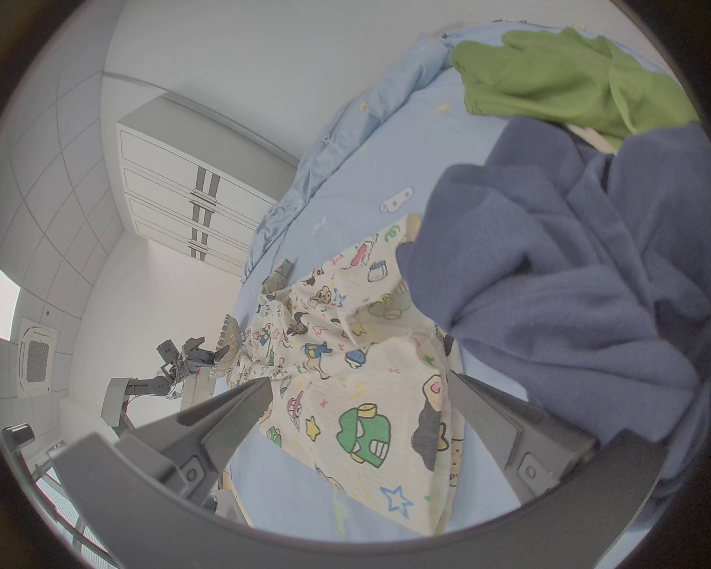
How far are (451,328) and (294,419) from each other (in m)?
0.202

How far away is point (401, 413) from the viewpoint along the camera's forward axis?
0.107 metres

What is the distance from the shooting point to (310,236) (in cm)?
44.1

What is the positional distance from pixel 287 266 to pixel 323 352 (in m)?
0.292

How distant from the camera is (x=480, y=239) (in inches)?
2.50

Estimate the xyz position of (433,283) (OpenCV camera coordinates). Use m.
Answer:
(0.036, -0.001, 0.084)

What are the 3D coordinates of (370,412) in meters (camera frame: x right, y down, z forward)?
(0.011, 0.090, 0.121)

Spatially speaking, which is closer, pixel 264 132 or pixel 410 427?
pixel 410 427

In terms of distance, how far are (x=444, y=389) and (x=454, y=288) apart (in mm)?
74

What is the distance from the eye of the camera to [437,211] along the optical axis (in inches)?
3.69

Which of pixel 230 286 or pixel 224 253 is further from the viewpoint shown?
pixel 230 286

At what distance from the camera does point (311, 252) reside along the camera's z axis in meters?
0.390

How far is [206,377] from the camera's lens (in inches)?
92.59

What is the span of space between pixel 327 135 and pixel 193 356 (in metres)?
0.815

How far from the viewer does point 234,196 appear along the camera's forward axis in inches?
48.42

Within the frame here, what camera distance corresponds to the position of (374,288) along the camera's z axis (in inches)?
7.53

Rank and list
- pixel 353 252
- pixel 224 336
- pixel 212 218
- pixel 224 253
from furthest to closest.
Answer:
pixel 224 253
pixel 212 218
pixel 224 336
pixel 353 252

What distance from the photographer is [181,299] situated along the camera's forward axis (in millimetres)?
2058

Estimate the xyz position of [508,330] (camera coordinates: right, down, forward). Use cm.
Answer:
(5.1, 1.5, 5.2)

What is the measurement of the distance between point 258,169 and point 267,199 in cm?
28.5

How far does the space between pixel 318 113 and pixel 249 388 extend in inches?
66.94

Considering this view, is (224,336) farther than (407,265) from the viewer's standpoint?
Yes

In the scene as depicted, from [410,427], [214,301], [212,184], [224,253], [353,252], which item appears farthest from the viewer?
[214,301]
